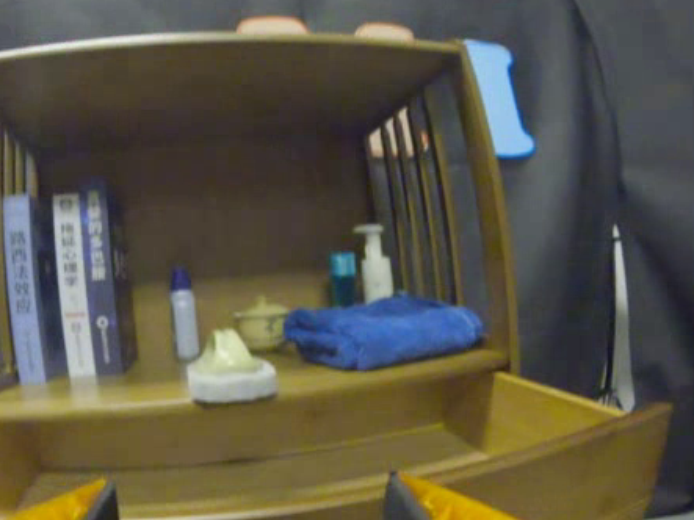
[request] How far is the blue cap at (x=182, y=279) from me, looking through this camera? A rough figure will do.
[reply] Roughly 68 centimetres.
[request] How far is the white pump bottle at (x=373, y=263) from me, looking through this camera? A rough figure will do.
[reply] Roughly 77 centimetres.
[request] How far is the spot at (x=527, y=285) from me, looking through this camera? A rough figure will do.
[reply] Roughly 106 centimetres.
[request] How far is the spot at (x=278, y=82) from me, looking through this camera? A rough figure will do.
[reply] Roughly 59 centimetres.
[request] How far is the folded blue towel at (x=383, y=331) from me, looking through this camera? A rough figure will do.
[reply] Roughly 51 centimetres.
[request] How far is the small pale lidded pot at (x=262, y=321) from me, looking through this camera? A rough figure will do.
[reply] Roughly 68 centimetres.
